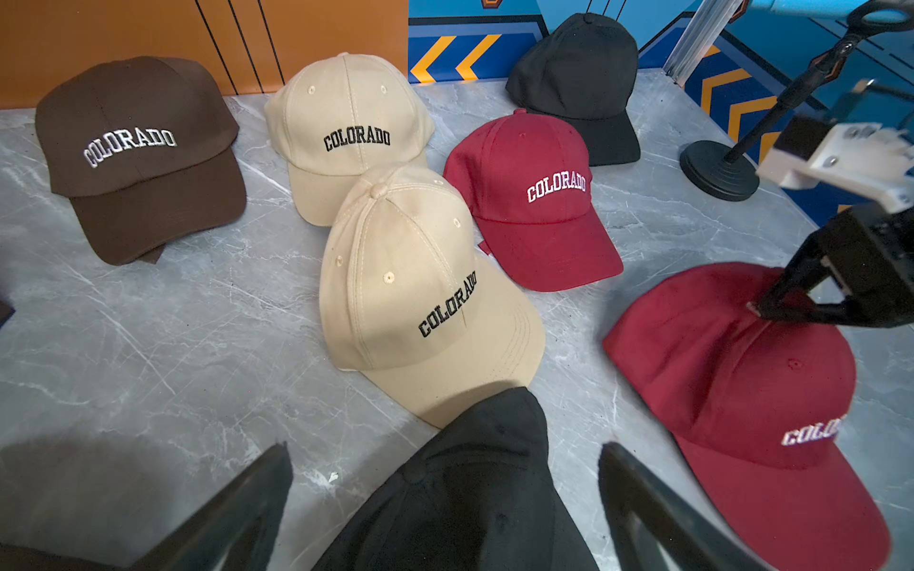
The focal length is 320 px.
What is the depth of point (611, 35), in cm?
46.9
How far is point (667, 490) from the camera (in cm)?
7.5
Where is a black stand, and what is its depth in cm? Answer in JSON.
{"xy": [719, 169], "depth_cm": 48.8}
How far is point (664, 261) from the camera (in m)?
0.414
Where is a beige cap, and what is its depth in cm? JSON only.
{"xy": [347, 117], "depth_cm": 36.6}
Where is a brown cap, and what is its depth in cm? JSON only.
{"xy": [134, 125], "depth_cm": 31.9}
